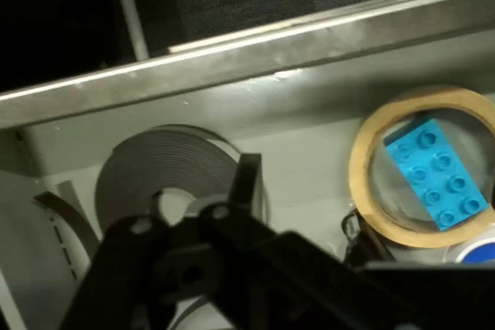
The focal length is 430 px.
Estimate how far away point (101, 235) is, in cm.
30.6
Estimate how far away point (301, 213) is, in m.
0.299
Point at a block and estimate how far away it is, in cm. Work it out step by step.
Location: (418, 147)
Opposite edges: (407, 130), (463, 220)
Span in the image = √((463 - 407)² + (220 - 130)²) = 106 px
Actual span ≈ 6.4 cm
Depth = focal length × actual span / span in the image = 430 × 6.4 / 106 = 26.0 cm
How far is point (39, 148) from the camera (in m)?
0.301
